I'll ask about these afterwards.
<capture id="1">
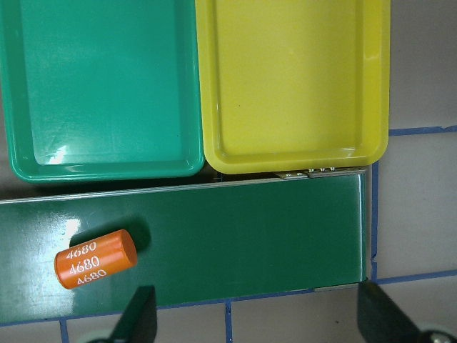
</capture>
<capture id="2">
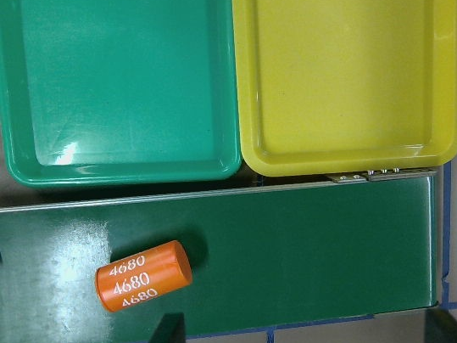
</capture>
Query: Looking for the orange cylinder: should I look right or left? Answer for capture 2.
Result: Left.
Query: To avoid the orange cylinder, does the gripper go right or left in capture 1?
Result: Right.
